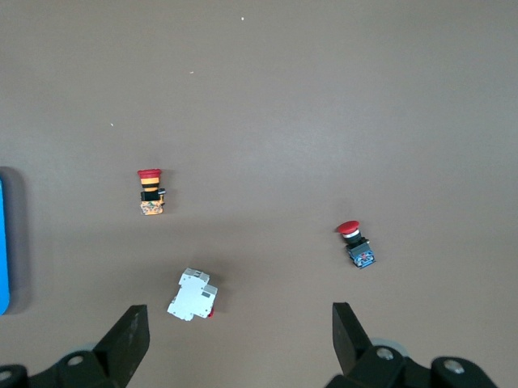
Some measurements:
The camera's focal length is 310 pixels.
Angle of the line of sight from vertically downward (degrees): 3
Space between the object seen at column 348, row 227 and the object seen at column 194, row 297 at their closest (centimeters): 23.1
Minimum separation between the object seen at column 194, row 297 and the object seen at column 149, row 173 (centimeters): 16.6
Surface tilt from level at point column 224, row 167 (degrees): 0
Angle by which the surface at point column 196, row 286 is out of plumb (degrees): 88
